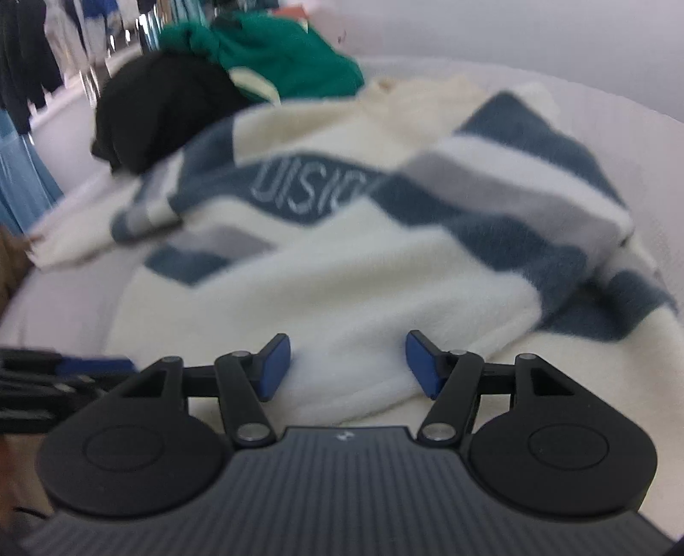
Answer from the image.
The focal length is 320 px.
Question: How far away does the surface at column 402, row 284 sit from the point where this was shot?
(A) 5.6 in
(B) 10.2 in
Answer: (A)

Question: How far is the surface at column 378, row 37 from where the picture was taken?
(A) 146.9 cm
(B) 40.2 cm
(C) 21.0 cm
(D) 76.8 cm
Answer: (A)

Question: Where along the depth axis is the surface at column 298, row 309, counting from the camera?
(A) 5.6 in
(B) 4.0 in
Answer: (A)

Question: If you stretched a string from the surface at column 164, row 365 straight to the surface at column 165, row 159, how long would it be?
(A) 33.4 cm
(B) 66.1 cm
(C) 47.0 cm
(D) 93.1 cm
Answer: (C)

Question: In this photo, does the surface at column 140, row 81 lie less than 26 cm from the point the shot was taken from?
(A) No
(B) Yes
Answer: (A)

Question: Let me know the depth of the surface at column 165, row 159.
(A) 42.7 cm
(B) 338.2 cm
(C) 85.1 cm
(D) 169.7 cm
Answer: (A)

